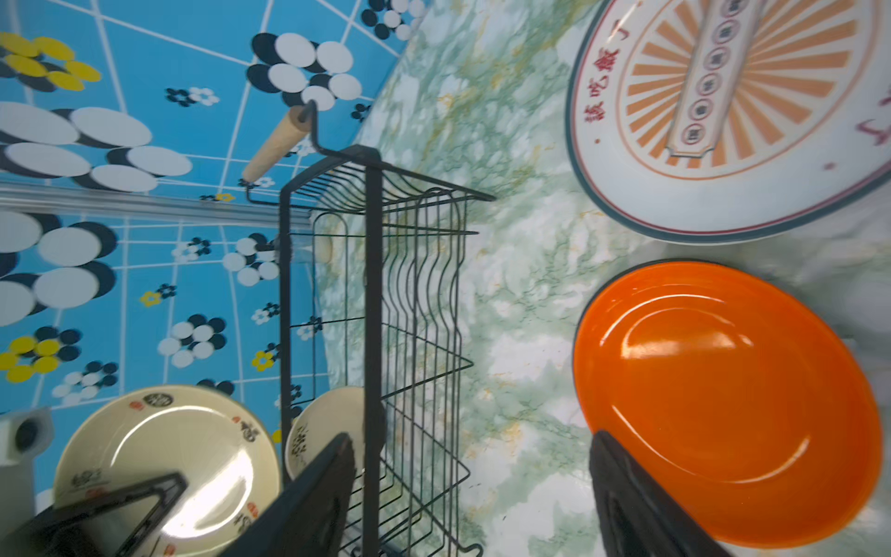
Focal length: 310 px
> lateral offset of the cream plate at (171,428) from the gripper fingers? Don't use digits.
Left twenty-four centimetres.
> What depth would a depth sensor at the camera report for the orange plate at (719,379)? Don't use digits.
Nineteen centimetres.
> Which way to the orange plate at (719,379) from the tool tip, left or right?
Right.
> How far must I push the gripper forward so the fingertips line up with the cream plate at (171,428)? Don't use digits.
Eleven centimetres.
